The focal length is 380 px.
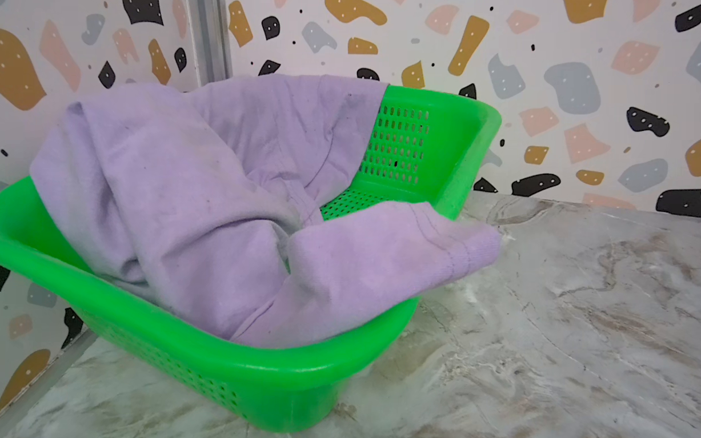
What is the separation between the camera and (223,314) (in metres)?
0.233

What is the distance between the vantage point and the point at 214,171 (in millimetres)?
258

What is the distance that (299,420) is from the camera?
18.8 cm

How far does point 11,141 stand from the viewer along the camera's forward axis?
25.2 cm

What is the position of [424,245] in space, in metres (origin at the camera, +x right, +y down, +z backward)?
(0.028, 0.011, -0.159)

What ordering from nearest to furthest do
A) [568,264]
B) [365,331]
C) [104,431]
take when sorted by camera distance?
[365,331] < [104,431] < [568,264]

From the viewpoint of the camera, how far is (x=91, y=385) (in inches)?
8.55

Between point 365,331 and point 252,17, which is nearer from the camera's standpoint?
point 365,331

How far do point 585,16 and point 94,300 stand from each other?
453 mm

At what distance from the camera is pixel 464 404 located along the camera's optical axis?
233mm

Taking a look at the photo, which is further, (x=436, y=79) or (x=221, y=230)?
(x=436, y=79)

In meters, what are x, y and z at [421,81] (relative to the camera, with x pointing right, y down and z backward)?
(0.070, -0.131, -0.446)

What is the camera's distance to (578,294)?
0.332 m

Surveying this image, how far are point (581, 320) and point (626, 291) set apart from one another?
0.062 m

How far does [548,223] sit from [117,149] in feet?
1.291

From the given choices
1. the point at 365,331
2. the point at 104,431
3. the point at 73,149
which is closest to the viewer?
the point at 365,331

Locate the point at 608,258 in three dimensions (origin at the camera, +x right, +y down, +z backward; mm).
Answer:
(224, 37, -378)

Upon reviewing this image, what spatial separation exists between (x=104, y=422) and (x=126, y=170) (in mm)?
142

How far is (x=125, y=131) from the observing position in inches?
9.04

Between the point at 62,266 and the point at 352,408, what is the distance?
0.570ft

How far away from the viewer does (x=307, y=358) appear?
0.439ft

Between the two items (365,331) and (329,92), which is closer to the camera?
(365,331)

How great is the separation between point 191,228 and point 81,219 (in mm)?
74
